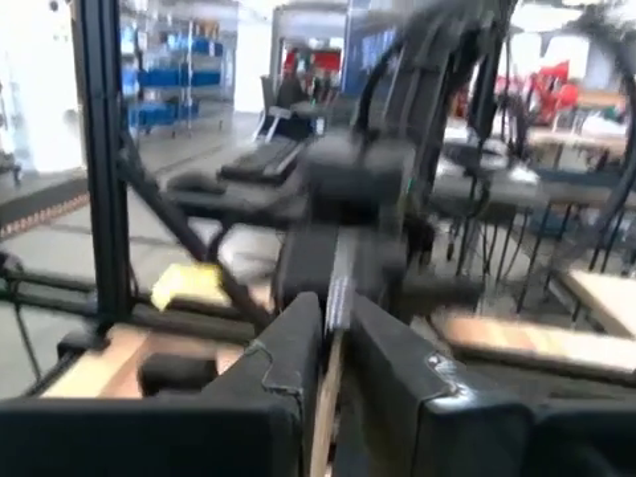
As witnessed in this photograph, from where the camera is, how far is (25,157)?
358.3 centimetres

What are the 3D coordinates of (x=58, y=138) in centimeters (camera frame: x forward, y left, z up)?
(362.4, 229.1, 88.5)

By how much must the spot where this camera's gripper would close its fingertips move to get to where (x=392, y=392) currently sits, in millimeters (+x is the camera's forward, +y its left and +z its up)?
(-38, -9, -6)

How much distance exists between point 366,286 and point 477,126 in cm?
112.7

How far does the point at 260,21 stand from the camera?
4.301m

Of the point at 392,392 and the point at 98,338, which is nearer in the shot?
the point at 392,392

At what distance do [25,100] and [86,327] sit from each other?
3.824 meters

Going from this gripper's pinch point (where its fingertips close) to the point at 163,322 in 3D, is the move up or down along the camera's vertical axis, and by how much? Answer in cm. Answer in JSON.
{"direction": "down", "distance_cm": 9.2}

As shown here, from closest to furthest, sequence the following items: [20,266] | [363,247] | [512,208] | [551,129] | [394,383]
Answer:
[394,383], [363,247], [20,266], [512,208], [551,129]

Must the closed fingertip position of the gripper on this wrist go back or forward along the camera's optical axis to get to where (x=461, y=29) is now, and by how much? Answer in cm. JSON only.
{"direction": "forward", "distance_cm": 25.3}

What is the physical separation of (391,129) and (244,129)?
453.1 cm

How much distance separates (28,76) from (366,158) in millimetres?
4205

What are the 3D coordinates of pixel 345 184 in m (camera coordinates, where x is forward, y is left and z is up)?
(0.223, -0.014, 0.028)

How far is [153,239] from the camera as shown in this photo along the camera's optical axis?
2748mm

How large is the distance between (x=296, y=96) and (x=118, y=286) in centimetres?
338.3

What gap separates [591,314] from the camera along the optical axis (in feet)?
2.878

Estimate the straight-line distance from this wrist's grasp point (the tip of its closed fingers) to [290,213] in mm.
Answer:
714

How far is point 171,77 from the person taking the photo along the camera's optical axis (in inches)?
174.24

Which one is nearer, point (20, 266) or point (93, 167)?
point (93, 167)

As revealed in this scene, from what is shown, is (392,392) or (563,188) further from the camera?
(563,188)

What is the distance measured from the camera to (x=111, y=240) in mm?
515

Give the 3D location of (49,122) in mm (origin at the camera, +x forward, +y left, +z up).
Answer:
(3552, 2331, 1008)

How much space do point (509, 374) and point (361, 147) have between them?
430 millimetres

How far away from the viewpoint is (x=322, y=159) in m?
0.225

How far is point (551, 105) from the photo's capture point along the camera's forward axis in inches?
89.86

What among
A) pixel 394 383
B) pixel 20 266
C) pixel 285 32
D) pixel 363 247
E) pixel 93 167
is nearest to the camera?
pixel 394 383

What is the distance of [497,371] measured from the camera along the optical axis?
1.782ft
